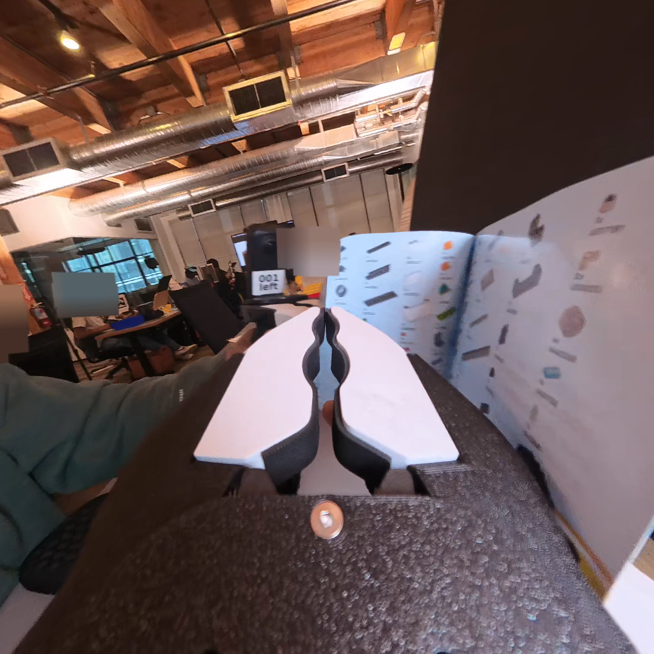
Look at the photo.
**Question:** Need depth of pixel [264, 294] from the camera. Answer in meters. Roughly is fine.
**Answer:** 0.33 m

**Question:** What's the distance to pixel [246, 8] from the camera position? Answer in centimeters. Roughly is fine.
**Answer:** 270 cm

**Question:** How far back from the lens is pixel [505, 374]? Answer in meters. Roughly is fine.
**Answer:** 0.12 m

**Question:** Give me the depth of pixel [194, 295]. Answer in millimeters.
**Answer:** 1267 mm

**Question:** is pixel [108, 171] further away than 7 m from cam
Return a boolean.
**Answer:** false

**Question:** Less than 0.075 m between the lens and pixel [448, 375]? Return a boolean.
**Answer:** false

